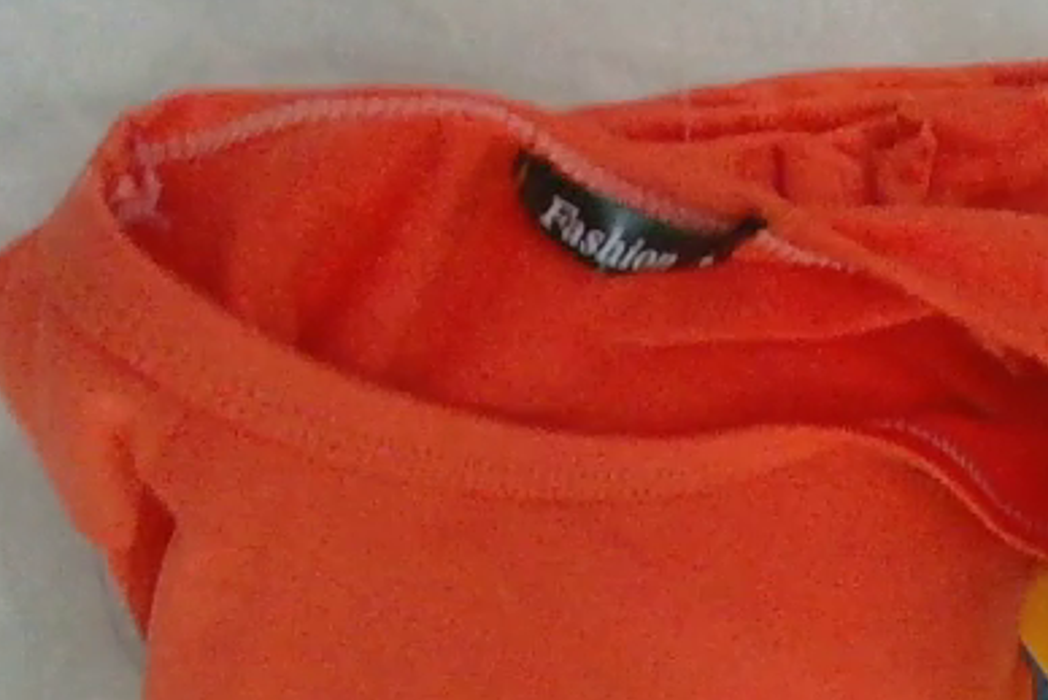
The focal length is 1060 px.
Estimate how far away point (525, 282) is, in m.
0.189
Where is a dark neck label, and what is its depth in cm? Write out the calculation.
Pixel: (611, 236)
Edges: (521, 199), (724, 257)
Size in the image = sqrt((724 - 521)^2 + (257 - 199)^2) = 211 px
Actual size ≈ 3.8 cm
Depth = focal length * actual size / size in the image = 1060 * 3.8 / 211 = 19.1 cm
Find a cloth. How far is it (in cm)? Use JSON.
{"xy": [579, 560], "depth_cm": 19.9}
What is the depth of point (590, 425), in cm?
19.8
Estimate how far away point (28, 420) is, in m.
0.169
